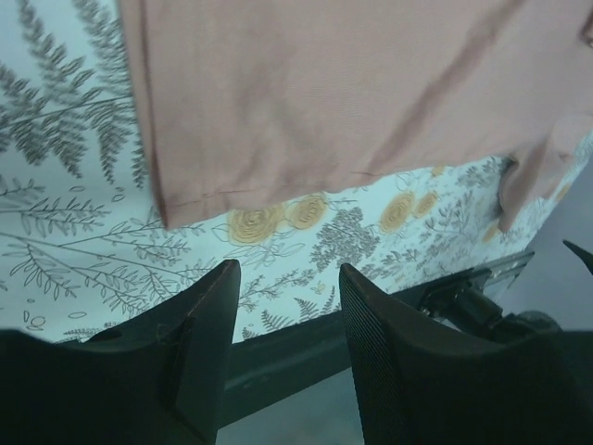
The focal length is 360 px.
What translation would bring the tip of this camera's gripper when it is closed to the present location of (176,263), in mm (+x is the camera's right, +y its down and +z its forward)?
(-61, 3, 51)

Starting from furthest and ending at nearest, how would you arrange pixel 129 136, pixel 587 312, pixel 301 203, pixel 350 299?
pixel 587 312 → pixel 301 203 → pixel 129 136 → pixel 350 299

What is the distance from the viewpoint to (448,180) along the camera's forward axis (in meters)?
0.34

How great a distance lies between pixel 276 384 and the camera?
0.36m

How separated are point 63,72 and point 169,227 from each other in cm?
7.6

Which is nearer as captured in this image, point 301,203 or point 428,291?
point 301,203

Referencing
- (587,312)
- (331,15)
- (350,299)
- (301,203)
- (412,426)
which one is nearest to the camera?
(412,426)

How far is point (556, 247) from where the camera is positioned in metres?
0.67

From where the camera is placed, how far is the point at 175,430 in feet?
0.24

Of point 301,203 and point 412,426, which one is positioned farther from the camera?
point 301,203

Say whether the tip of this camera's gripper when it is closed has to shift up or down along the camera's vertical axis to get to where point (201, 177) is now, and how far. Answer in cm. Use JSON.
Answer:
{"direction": "up", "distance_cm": 4.1}

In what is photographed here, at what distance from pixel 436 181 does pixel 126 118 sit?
0.27 metres

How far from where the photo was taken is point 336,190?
0.23 m

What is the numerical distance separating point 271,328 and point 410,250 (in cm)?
17.0

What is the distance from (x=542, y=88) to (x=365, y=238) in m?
0.23

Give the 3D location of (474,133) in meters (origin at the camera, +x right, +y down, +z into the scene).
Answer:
(0.152, -0.075, 0.296)

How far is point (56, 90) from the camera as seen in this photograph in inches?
4.92

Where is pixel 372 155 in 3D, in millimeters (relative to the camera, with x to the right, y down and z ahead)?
(56, -47, 243)

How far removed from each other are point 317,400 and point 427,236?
0.816 feet

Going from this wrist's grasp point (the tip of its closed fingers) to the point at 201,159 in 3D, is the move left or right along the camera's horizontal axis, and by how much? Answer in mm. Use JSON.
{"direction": "left", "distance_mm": 40}

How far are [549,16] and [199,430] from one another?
1.170ft

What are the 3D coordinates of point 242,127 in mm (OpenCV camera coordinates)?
(-23, -48, 176)

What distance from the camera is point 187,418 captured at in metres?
0.08

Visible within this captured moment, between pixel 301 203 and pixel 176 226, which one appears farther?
pixel 301 203

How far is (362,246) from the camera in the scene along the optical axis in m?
0.31

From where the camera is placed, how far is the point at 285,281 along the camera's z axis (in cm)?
27.1

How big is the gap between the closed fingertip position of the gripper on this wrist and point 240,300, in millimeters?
113
